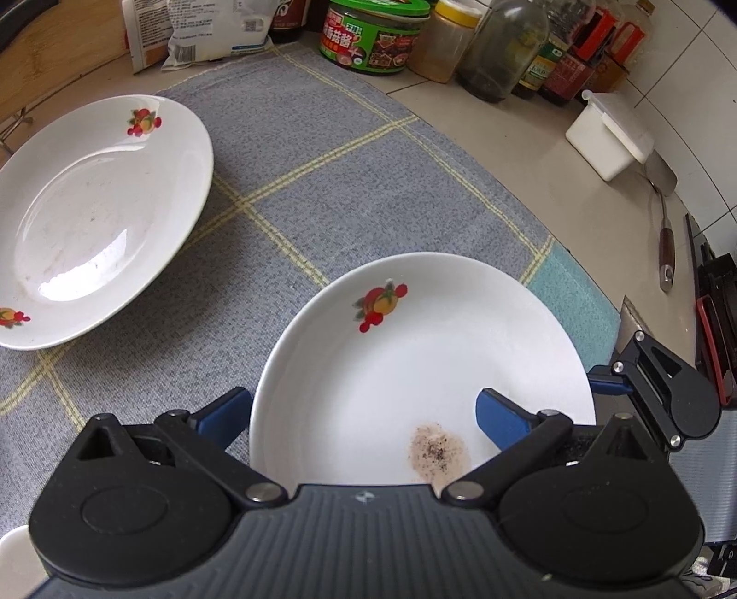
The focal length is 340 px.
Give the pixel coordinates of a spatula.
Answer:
(663, 231)

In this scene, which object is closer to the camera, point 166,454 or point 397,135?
point 166,454

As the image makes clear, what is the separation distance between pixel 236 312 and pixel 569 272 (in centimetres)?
24.6

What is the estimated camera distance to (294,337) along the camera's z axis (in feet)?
0.447

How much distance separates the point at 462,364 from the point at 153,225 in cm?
18.8

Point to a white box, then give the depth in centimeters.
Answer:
(608, 138), 30.5 centimeters

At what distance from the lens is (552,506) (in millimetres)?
49

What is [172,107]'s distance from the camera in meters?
0.168

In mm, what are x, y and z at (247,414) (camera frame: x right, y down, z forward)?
(-47, 43, 127)

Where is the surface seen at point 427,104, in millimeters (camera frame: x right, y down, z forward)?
(61, -197, 289)

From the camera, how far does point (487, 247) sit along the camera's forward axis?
0.227m

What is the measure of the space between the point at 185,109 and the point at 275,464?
0.679 feet

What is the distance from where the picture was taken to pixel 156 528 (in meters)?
0.042

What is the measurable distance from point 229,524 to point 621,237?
428 millimetres

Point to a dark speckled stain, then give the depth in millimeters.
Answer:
[439,455], 158 millimeters

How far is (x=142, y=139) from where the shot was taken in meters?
0.177

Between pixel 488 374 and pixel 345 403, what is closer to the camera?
pixel 345 403

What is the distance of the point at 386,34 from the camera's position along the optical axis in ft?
0.794

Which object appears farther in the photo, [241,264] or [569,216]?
[569,216]

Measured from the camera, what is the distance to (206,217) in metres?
0.180
